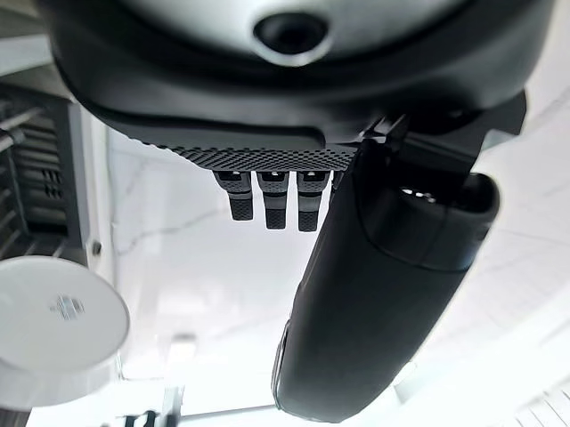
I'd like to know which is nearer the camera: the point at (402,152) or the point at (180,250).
the point at (402,152)
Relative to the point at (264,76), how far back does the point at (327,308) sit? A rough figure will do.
27 mm
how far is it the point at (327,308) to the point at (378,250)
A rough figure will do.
25 mm
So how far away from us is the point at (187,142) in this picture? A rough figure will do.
72 mm
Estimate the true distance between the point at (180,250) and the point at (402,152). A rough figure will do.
720 mm
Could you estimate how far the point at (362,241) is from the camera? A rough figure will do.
68 mm
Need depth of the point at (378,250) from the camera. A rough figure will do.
67 mm
